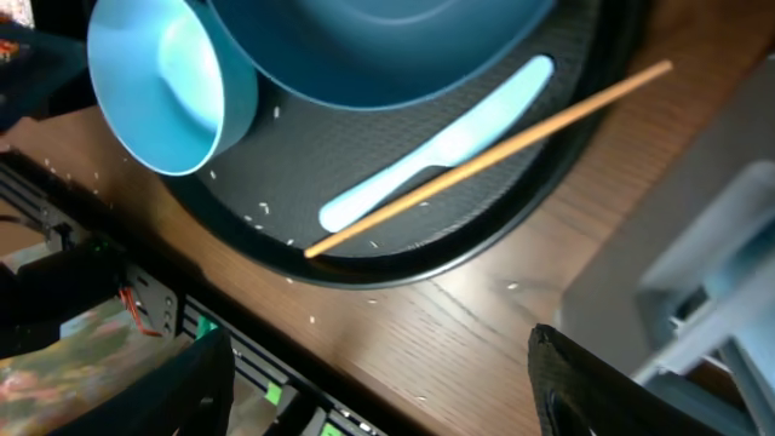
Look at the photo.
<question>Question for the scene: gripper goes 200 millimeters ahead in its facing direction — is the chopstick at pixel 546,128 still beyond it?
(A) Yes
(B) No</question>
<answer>B</answer>
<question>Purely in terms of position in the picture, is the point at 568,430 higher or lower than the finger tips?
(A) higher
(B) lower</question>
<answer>B</answer>
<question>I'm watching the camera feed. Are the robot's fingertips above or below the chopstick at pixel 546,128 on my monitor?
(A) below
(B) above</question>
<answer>A</answer>
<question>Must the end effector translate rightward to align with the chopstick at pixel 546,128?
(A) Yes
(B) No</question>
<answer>A</answer>
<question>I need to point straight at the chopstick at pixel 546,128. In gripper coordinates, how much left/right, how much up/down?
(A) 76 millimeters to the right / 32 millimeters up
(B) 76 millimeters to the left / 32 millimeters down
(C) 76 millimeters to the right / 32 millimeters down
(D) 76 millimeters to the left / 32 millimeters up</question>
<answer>A</answer>
